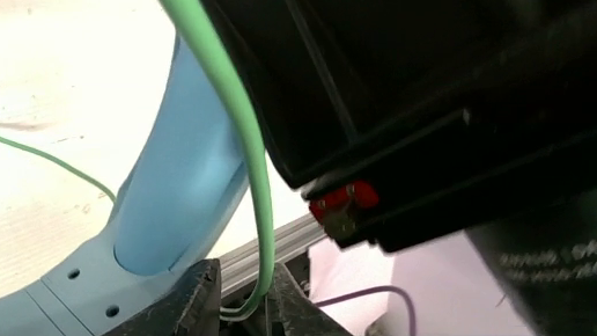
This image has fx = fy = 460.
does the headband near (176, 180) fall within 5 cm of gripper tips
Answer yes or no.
Yes.
